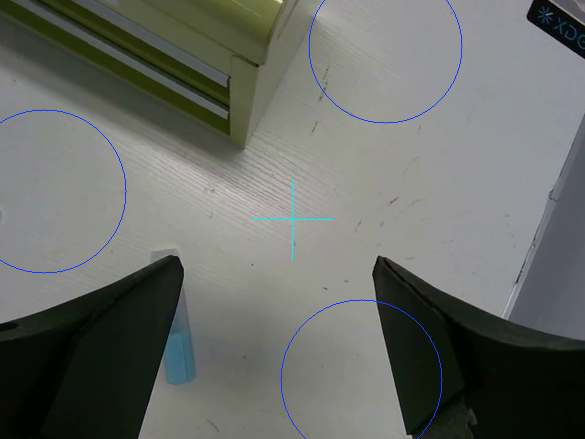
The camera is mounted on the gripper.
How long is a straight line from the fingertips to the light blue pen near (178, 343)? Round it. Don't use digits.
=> twenty centimetres
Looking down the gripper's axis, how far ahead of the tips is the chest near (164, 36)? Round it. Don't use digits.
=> eleven centimetres
